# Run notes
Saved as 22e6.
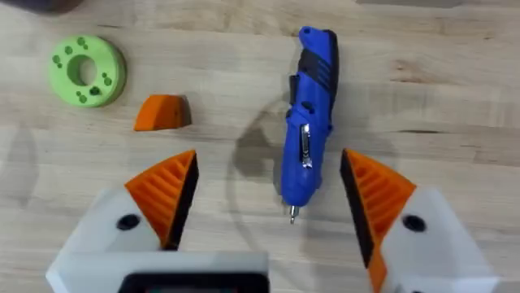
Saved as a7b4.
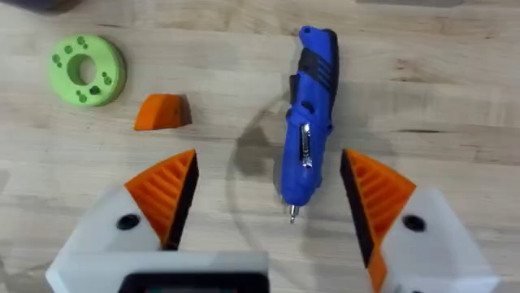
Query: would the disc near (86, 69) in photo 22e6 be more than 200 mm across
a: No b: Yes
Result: a
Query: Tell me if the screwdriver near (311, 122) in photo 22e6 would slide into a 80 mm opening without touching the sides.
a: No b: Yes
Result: b
